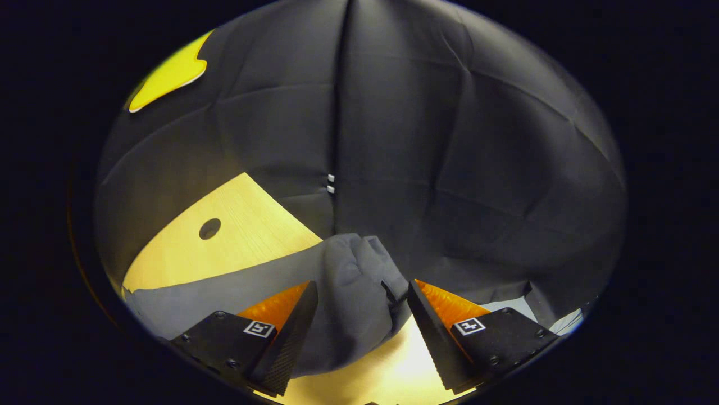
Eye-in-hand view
The surface at <336, 96> lies at roughly 0.378 m from the camera.
Measured in 3D, the distance from the surface at <397, 100> to the surface at <336, 96> is 0.156 m.
Measured point to point, the surface at <485, 122> and the surface at <292, 153> are 0.487 m apart.
The vector from the surface at <382, 102> to the surface at <321, 156> has a length of 0.239 m.
